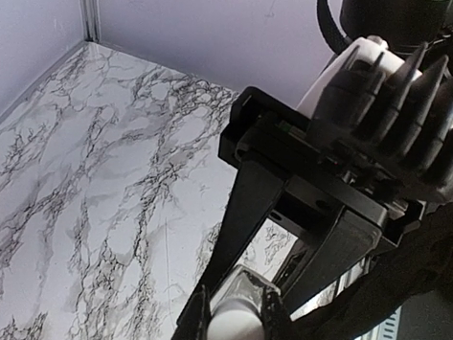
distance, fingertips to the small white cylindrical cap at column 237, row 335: 1.0 in
